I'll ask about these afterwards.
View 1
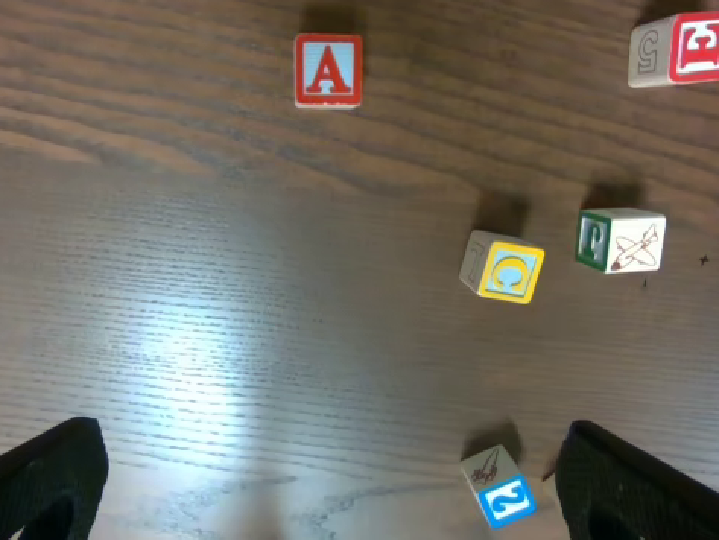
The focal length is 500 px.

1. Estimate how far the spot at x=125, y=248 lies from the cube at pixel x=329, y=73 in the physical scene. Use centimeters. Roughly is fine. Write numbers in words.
Fourteen centimetres.
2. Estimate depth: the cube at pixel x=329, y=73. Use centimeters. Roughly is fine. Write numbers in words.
Twenty-two centimetres.
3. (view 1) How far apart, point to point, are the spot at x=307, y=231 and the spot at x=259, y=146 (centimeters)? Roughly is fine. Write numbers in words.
Five centimetres.
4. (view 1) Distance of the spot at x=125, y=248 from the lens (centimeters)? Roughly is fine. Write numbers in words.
Twenty-six centimetres.
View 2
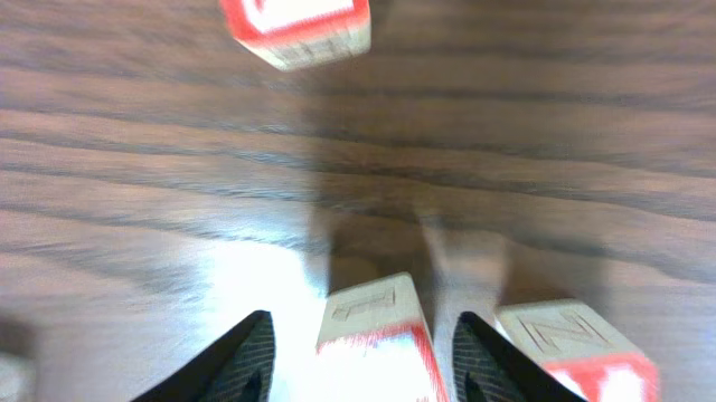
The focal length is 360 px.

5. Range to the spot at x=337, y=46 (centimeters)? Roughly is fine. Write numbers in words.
Nine centimetres.
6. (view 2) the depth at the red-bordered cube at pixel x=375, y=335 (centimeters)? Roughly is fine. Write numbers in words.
Nine centimetres.
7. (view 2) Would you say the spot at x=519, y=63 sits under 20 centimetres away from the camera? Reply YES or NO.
YES.
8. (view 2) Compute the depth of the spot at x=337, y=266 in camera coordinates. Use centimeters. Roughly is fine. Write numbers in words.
Twelve centimetres.
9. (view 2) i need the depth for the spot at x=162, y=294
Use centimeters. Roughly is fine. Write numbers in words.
Twelve centimetres.
